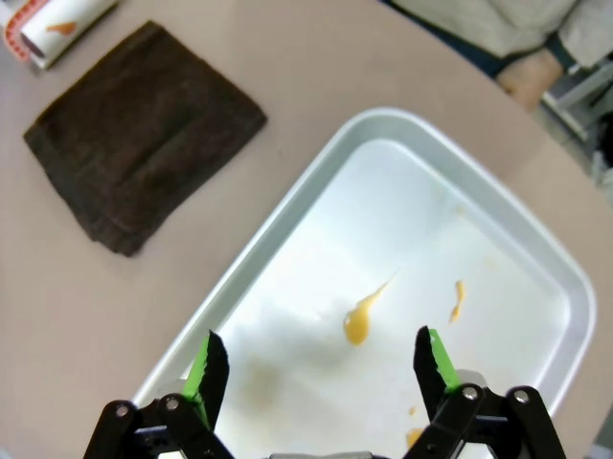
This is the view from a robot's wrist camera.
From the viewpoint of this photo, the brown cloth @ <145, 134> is 24 centimetres away.
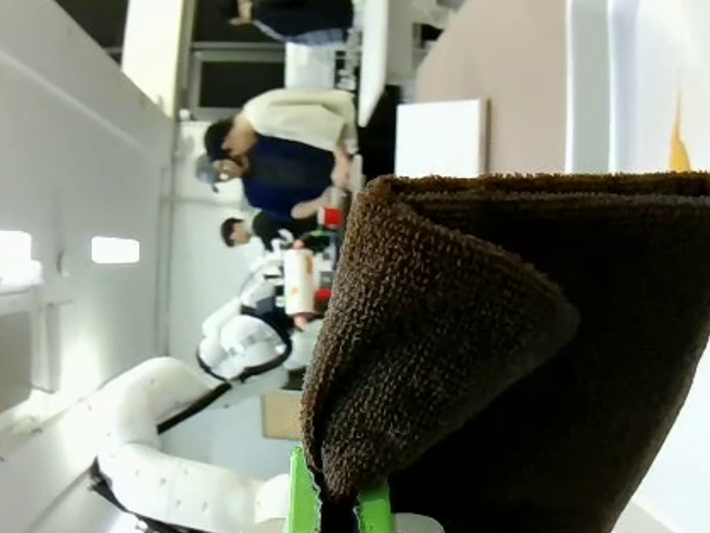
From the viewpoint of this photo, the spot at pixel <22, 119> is 294 centimetres away.
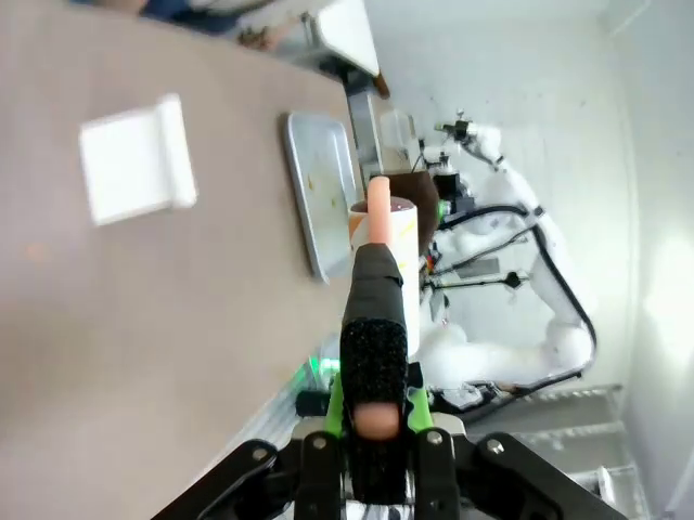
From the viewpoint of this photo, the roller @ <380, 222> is 16 centimetres away.
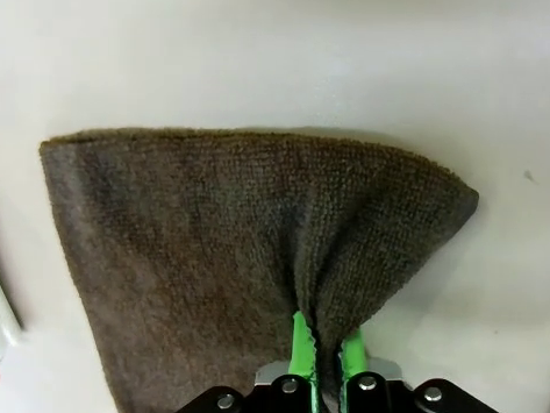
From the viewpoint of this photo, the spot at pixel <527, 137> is 12 centimetres away.
